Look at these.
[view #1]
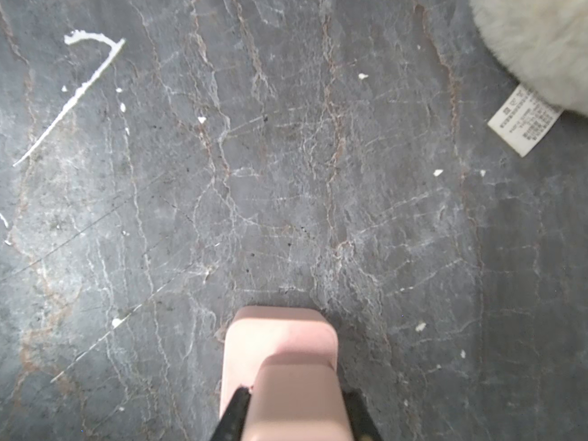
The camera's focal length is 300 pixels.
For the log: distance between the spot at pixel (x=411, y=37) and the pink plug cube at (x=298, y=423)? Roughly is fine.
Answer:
around 16 centimeters
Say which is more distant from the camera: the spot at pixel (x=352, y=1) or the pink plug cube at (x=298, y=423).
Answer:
the spot at pixel (x=352, y=1)
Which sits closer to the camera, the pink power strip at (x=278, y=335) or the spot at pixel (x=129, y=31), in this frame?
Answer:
the pink power strip at (x=278, y=335)
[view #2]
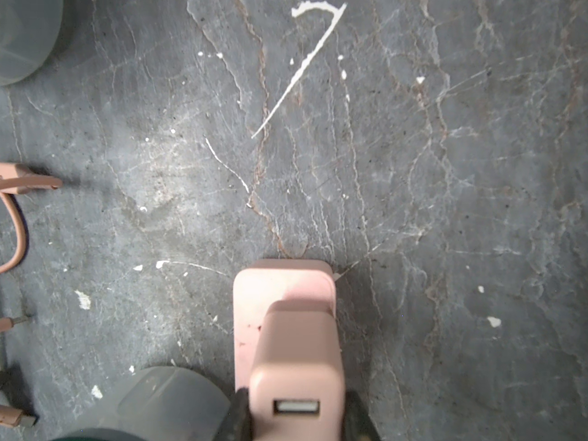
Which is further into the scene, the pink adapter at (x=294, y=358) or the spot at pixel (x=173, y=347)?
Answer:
the spot at pixel (x=173, y=347)
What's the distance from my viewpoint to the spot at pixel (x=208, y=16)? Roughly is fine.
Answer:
around 15 centimeters
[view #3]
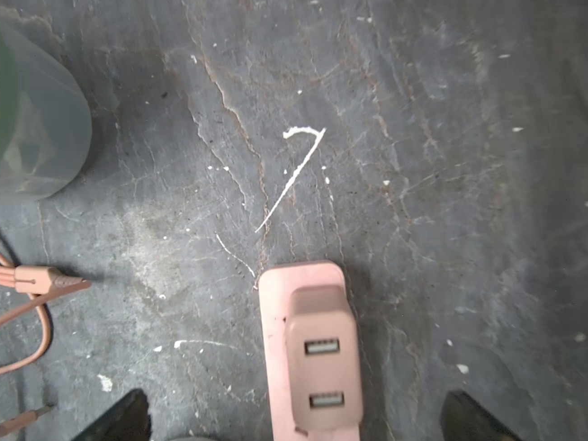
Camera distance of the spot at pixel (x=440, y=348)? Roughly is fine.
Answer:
around 17 centimeters
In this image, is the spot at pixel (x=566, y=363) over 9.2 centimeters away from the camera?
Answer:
yes
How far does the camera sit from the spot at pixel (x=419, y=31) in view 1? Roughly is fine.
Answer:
around 15 centimeters
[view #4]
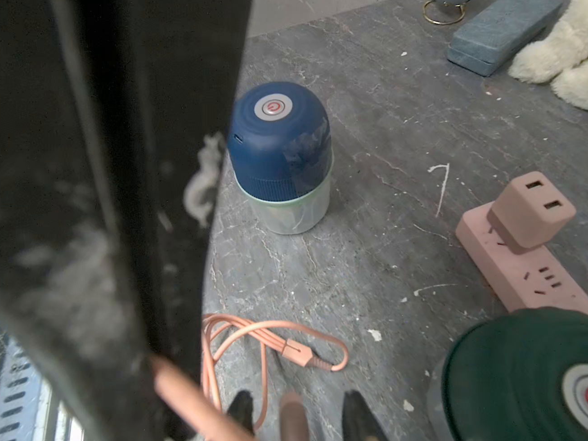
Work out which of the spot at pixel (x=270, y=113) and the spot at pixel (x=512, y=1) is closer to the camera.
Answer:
the spot at pixel (x=270, y=113)
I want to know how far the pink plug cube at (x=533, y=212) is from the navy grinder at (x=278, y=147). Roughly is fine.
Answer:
around 18 centimeters
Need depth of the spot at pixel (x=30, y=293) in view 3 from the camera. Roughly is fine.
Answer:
around 18 centimeters
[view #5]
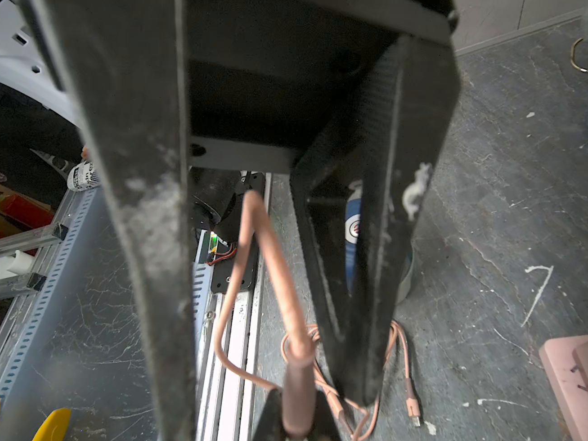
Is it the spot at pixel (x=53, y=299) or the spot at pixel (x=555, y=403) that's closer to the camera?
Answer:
the spot at pixel (x=555, y=403)
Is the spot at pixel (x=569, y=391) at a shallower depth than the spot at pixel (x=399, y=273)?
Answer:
no
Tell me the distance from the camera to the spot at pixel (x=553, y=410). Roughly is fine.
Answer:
around 25 centimeters
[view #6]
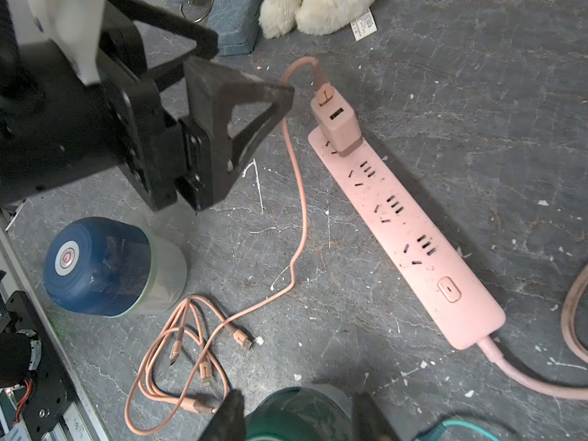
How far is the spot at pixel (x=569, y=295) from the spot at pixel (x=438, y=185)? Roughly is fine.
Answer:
around 13 centimeters
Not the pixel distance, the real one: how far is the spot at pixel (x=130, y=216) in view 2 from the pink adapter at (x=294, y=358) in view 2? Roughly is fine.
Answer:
around 12 centimeters
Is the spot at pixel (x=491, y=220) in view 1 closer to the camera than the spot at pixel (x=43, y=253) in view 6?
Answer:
yes
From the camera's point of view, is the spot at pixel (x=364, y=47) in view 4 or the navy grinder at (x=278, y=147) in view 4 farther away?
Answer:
the spot at pixel (x=364, y=47) in view 4
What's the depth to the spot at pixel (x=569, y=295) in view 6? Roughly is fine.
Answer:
around 22 centimeters
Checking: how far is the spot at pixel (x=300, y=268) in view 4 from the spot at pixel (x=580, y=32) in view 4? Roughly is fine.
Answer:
around 36 centimeters
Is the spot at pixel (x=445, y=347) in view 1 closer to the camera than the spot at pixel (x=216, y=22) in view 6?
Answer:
yes
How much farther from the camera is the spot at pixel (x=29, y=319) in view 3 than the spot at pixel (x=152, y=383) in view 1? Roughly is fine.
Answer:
5 centimeters
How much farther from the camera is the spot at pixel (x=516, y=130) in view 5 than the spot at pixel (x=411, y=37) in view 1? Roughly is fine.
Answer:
24 centimeters
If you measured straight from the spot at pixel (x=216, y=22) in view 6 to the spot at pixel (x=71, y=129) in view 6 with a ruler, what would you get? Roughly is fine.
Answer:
around 35 centimeters
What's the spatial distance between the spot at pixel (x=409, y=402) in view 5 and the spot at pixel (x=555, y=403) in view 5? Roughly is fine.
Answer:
around 12 centimeters
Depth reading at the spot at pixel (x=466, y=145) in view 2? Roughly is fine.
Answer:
around 14 centimeters
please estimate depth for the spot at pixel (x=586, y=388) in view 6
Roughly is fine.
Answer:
around 21 centimeters
